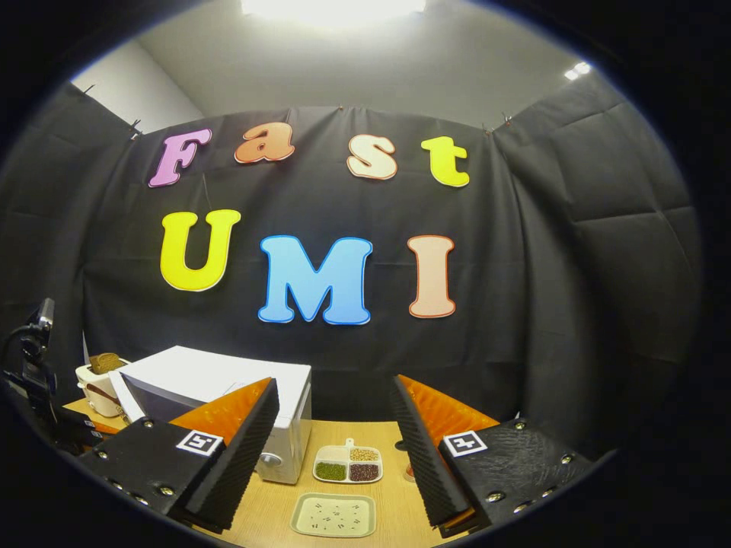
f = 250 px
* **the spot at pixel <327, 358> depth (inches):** 27.7
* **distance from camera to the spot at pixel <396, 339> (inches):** 28.9
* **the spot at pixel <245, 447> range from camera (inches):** 2.7
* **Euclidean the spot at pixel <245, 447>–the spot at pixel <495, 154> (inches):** 44.8
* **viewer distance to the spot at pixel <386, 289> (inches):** 29.3
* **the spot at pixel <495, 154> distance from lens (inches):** 30.9
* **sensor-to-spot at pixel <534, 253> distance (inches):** 24.2
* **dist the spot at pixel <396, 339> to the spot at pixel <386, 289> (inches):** 7.2
